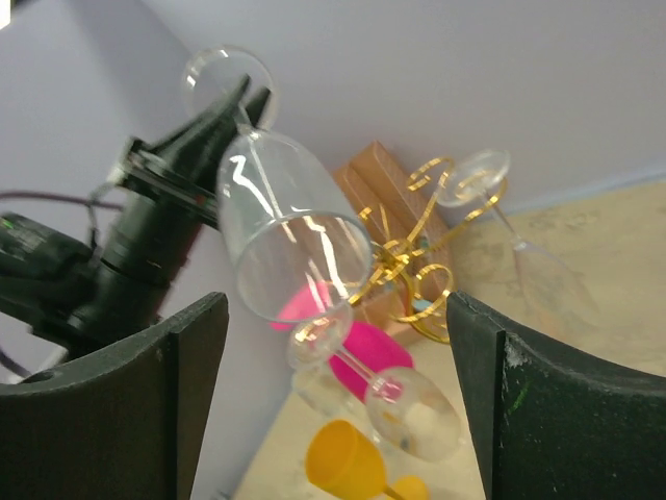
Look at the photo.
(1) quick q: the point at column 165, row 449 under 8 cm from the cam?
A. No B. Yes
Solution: A
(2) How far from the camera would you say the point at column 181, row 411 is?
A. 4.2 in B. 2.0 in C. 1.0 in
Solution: A
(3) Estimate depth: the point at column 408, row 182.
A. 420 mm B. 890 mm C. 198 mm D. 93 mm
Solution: B
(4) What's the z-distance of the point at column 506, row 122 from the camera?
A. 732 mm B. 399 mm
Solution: A
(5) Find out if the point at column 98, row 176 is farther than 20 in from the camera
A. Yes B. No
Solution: A
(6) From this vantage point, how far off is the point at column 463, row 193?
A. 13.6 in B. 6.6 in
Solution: A
